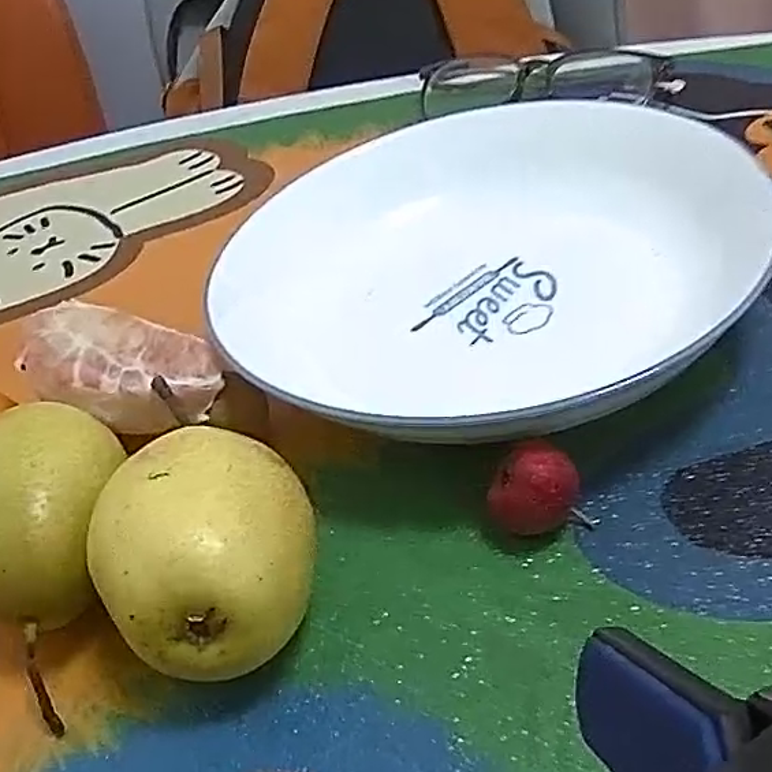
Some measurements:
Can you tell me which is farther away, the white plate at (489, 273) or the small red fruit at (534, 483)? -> white plate
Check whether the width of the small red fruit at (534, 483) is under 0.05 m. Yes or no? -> yes
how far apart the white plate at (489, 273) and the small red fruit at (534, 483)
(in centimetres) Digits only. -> 13.5
